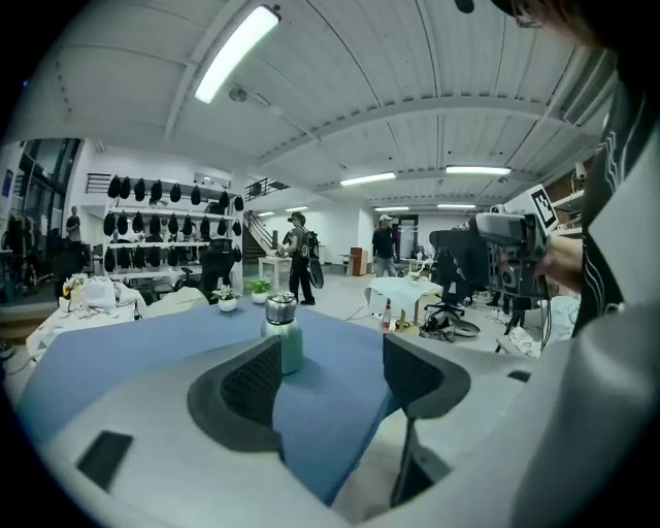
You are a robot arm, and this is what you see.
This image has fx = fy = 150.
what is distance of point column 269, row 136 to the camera 216.9 centimetres
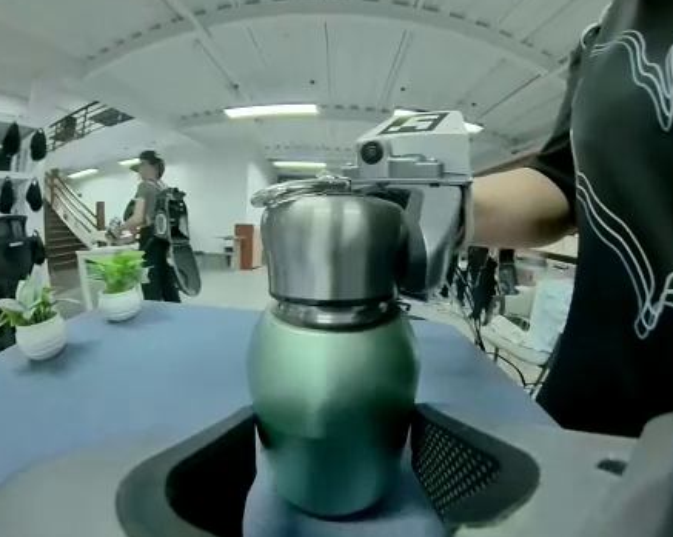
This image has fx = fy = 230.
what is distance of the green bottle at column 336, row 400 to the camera 8.3 centimetres
